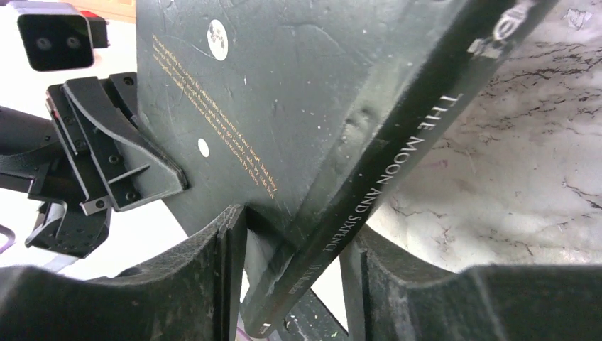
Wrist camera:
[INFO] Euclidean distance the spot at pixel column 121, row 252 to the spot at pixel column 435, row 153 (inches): 28.6
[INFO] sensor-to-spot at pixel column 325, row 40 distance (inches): 3.1
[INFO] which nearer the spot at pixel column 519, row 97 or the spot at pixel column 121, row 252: spot at pixel column 519, row 97
